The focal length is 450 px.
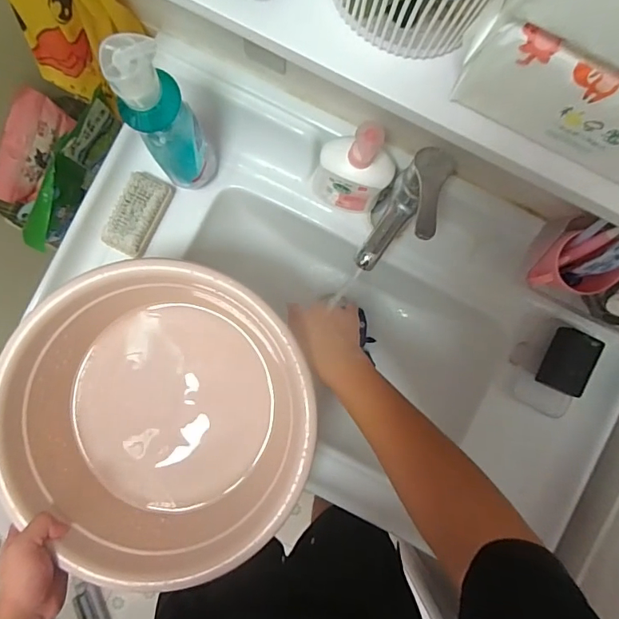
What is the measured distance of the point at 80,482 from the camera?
0.547m

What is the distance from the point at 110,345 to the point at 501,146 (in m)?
0.511

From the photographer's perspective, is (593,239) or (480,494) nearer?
(480,494)

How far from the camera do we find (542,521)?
65.1cm

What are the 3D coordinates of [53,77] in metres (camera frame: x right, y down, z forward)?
(-0.384, -0.347, 0.648)

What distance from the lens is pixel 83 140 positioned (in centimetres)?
67.7

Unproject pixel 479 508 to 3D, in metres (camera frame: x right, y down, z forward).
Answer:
(0.153, 0.181, 0.424)

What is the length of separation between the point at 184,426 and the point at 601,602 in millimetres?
551

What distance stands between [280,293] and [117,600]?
1.242 metres

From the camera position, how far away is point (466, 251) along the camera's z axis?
68.8cm

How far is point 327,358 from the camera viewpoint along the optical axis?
1.743 ft

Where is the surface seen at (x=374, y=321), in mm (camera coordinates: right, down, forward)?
(113, 21, 808)

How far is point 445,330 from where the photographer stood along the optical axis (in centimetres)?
75.3

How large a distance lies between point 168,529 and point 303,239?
0.486m

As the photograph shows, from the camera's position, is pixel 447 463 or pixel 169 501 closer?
pixel 447 463

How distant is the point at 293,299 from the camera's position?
0.797 m

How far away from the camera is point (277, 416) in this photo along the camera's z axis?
0.591 meters

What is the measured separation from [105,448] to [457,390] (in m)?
0.531

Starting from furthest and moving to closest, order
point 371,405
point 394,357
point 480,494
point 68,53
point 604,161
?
point 394,357, point 68,53, point 371,405, point 480,494, point 604,161

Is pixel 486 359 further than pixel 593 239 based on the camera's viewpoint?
Yes

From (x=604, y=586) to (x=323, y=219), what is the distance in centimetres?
58.5

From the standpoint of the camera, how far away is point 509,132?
1.091 ft

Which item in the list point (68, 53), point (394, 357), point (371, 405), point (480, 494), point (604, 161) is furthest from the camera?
point (394, 357)
